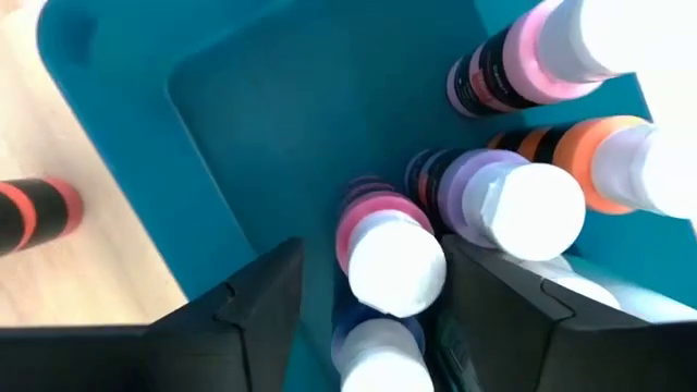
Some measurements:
Is 30 centimeters more than the distance from the fingertips to the teal tray near x=272, y=120?
Yes.

